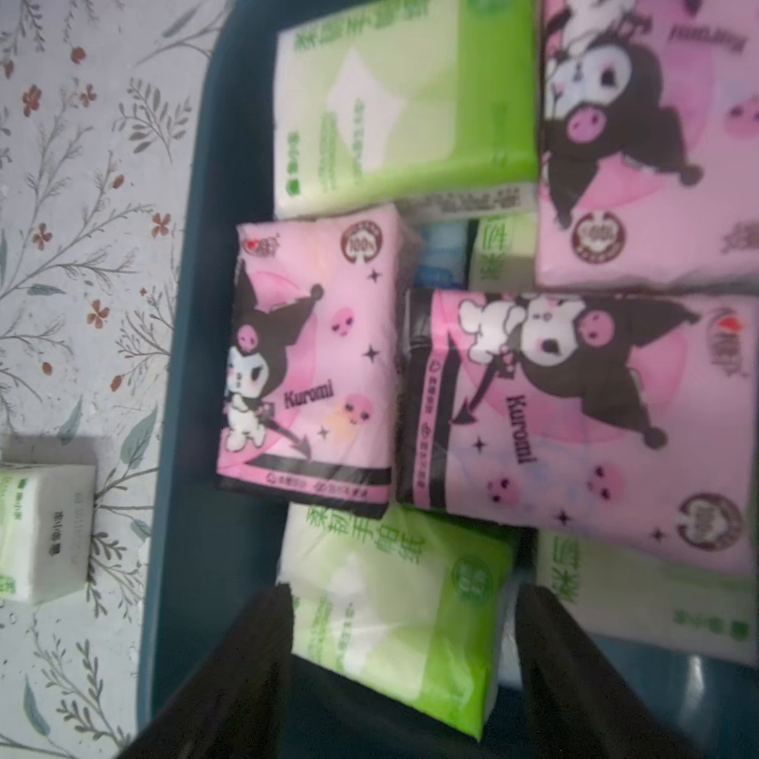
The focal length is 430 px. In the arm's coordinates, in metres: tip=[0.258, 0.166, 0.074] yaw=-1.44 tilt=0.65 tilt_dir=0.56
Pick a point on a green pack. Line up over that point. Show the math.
Green pack: pixel (392, 632)
Spot straight below the gripper: (435, 570)
Gap right in the image: about -0.012 m
Gap up in the image: about -0.018 m
Image right, in the arm's axes = (cos(yaw), sin(yaw)) = (cos(-1.44), sin(-1.44)) = (0.130, -0.991)
Image up, in the arm's axes = (-sin(yaw), cos(yaw)) = (0.991, 0.130)
Move = gap right * image right + gap up * image up = -0.012 * (0.130, -0.991) + (-0.018) * (0.991, 0.130) = (-0.019, 0.010) m
New position = tip + move = (0.258, 0.166) + (-0.019, 0.010) = (0.239, 0.176) m
Length of the move = sqrt((-0.019)^2 + 0.010^2) = 0.021 m
Already lined up (within 0.02 m)? 0.021 >= 0.02, so no
